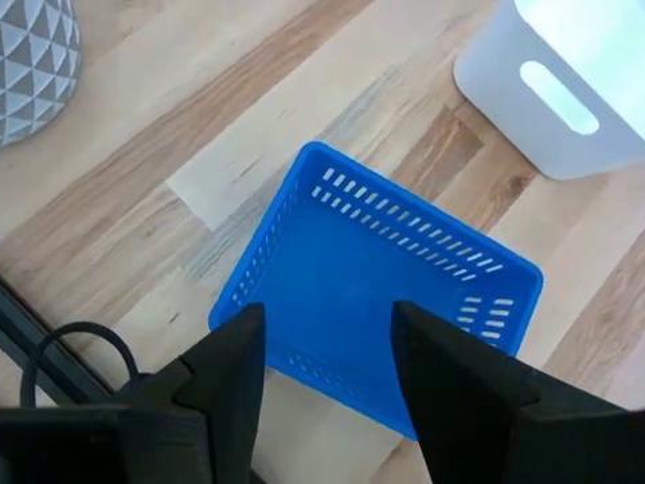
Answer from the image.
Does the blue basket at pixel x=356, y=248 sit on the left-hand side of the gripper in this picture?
no

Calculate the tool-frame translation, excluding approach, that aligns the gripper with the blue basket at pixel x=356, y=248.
It's 3.4 centimeters right and 4.2 centimeters down in the gripper's frame.

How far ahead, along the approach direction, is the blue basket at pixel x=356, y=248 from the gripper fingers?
Close to 17.0 centimeters.

